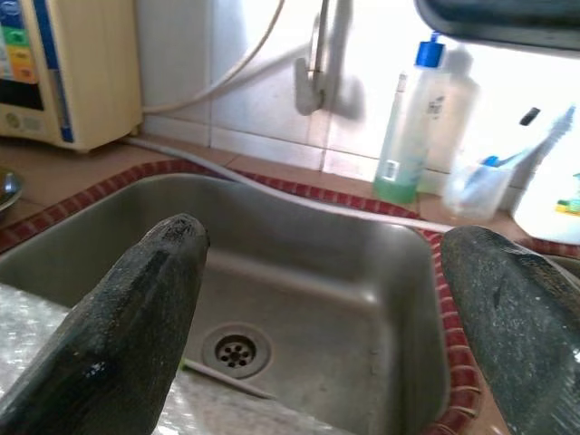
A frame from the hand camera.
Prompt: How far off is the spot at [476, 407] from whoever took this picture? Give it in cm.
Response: roughly 23.8 centimetres

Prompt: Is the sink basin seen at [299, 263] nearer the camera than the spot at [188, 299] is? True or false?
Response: false

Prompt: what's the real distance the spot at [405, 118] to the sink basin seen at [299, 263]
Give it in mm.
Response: roughly 253 millimetres

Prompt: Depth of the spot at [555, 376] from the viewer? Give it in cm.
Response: roughly 6.1 centimetres

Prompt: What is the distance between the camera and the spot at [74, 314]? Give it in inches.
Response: roughly 2.4 inches

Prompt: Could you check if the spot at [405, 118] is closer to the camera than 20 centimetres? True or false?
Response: false

